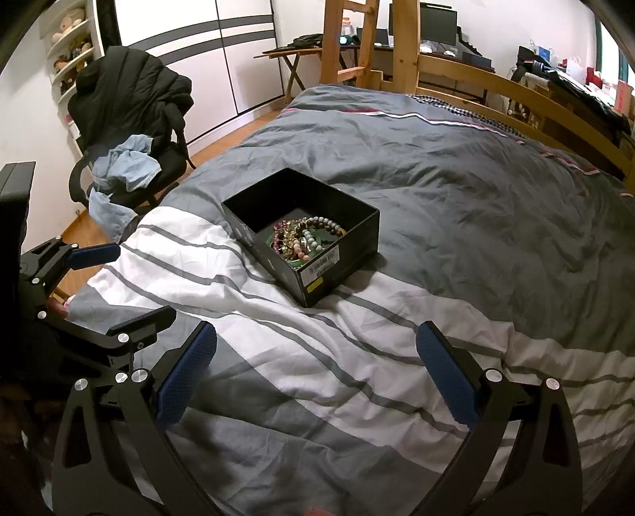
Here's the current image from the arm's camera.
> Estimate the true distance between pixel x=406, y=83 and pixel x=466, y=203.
704 millimeters.
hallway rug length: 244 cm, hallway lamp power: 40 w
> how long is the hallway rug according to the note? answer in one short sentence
the hallway rug is 244 cm long.
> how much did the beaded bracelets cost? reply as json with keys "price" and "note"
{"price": null, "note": "can't tell the price from the photo"}
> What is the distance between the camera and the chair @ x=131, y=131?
857 millimeters.
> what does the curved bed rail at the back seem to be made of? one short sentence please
it looks like it's made of wood.
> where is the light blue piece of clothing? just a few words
on the black office chair
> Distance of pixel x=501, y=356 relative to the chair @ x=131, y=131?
1531 millimeters.
